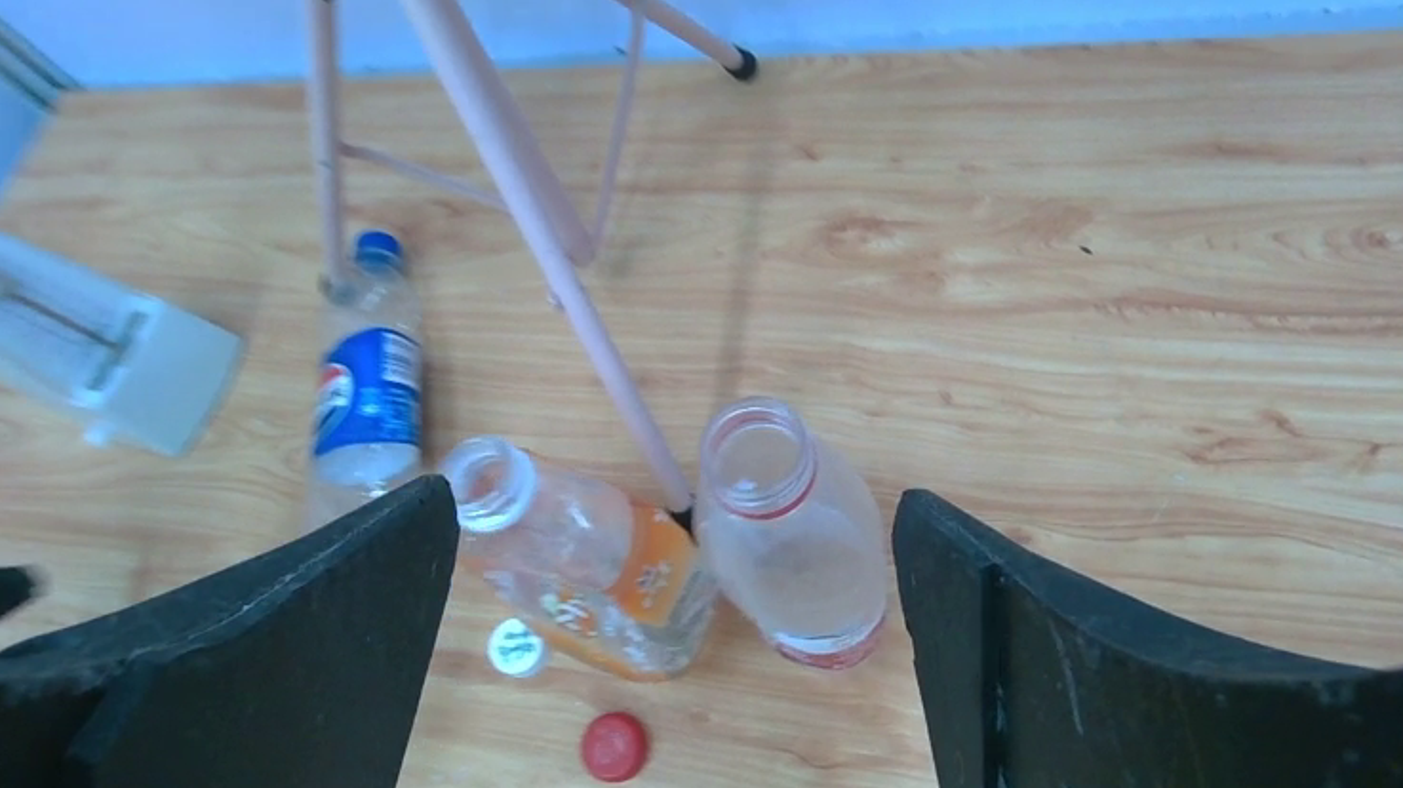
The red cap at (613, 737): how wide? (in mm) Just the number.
33

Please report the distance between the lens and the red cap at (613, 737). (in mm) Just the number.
395

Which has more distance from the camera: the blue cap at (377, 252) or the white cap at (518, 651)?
blue cap

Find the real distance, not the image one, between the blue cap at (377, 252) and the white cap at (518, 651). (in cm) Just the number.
28

